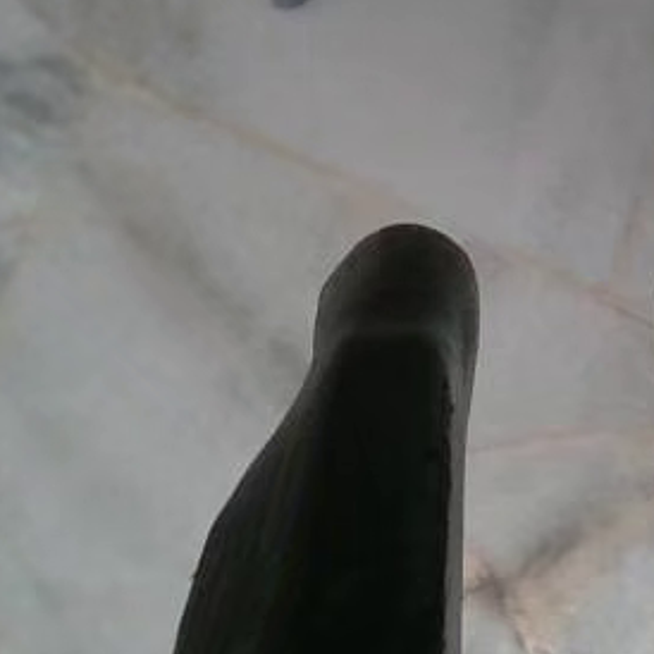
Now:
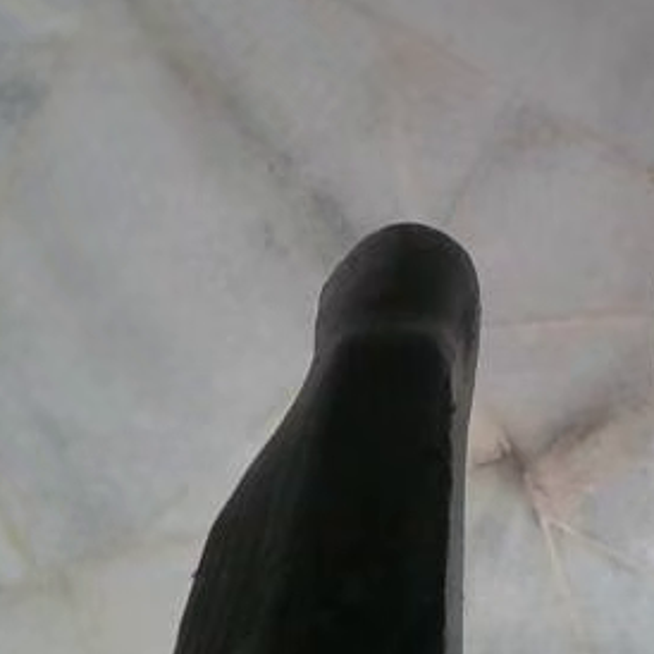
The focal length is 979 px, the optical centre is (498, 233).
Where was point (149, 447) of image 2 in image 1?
[140, 602]
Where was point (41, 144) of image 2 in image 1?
[14, 317]
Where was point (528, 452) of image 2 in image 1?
[506, 577]
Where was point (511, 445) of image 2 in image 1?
[489, 572]
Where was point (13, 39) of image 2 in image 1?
out of view
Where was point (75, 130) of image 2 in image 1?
[44, 300]
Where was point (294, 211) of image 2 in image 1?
[257, 361]
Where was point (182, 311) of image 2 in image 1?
[160, 466]
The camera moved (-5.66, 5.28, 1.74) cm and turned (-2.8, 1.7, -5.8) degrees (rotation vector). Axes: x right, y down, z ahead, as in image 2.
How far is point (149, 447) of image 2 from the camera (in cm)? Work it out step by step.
Same point in image 1: (140, 602)
Lens distortion: small
Corrected for the turn = (140, 602) rotated by (2.8, -1.7, 5.8) degrees = (80, 513)
Disparity in x = 80 − 149 = -69 px
Pixels from centre = 80 − 498 = -418 px
Depth = (focal length × move right − pixels from centre × move ahead) ÷ disparity = (979 × (-5.66) − (-418) × 1.74) ÷ (-69) = (-5541.14 − (-727.32)) ÷ (-69) = -4813.82 ÷ (-69) = 69.8 cm
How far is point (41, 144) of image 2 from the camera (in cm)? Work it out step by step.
Same point in image 1: (14, 317)
Lens distortion: small
Corrected for the turn = (14, 317) rotated by (2.8, -1.7, 5.8) degrees = (-25, 219)
Disparity in y = 219 − 144 = 75 px
Pixels from centre = 219 − 233 = -14 px
Depth = (focal length × move down − pixels from centre × move ahead) ÷ disparity = (979 × 5.28 − (-14) × 1.74) ÷ 75 = (5169.12 − (-24.36)) ÷ 75 = 5193.48 ÷ 75 = 69.2 cm
